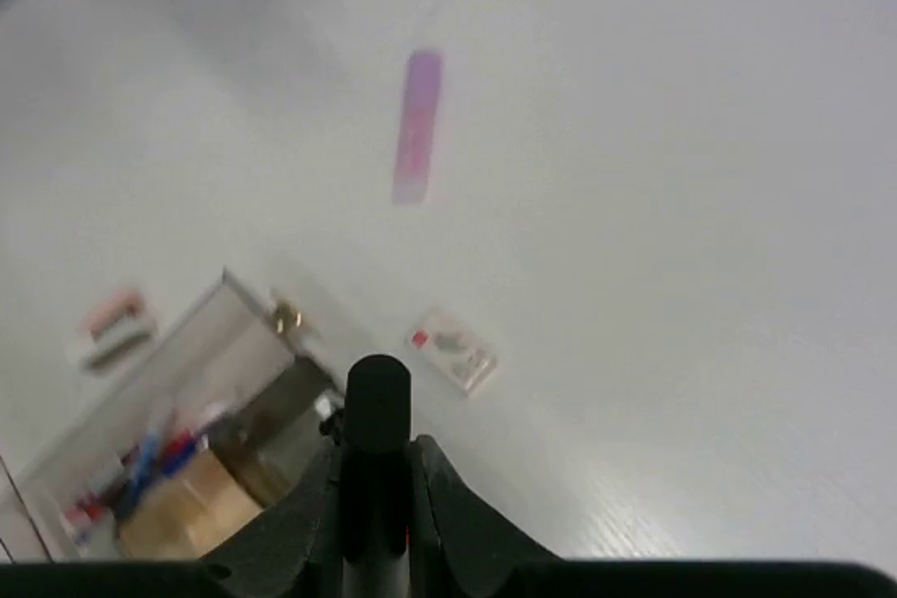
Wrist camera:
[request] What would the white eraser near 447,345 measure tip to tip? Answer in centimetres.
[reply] about 5.6 centimetres
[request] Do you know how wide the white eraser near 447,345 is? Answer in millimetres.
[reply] about 31 millimetres
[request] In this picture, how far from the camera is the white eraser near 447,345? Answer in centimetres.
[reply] about 40.6 centimetres
